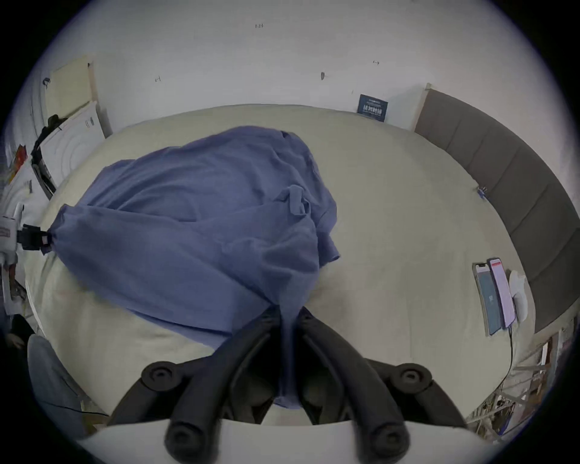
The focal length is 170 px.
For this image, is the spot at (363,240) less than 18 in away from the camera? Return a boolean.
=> true
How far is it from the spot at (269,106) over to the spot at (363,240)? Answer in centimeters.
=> roughly 80.9 cm
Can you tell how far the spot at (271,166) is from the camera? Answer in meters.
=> roughly 0.271 m
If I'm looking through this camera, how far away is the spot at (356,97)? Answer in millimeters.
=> roughly 709 mm
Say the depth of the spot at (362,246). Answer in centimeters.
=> roughly 20.5 cm
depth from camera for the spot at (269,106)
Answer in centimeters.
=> roughly 68.8 cm
